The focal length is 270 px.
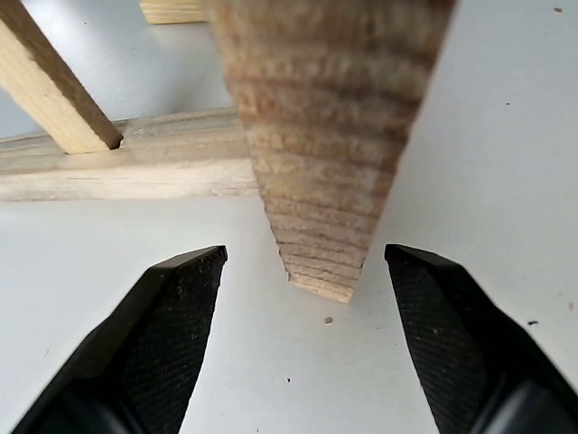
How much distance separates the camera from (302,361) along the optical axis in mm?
99

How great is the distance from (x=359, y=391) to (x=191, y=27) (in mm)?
296

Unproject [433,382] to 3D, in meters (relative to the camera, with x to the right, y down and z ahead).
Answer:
(0.034, 0.038, 0.070)

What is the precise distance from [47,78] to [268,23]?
12.5 centimetres

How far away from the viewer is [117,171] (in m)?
0.133

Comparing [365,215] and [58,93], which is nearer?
[365,215]

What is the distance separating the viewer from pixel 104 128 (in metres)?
0.135

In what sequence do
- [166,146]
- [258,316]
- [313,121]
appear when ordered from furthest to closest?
1. [166,146]
2. [258,316]
3. [313,121]

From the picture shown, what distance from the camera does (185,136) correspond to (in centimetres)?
13.4

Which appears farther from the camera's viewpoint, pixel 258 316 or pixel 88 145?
pixel 88 145

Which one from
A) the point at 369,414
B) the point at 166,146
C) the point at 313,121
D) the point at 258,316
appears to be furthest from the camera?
the point at 166,146

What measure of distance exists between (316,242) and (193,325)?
1.61 inches

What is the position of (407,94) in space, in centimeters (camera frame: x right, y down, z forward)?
(1.6, -2.0, 3.9)

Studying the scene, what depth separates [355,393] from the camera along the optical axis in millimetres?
91

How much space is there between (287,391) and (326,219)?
6.5cm

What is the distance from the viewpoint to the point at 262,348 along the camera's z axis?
10.3cm

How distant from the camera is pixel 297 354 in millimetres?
100

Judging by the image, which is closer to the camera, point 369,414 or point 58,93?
point 369,414

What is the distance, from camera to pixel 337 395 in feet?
0.301

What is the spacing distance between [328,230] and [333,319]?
0.047 metres

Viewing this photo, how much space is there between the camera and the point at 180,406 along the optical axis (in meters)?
0.068

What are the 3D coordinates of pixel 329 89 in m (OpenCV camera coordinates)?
(0.005, -0.022, 0.041)

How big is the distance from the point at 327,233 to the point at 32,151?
181mm
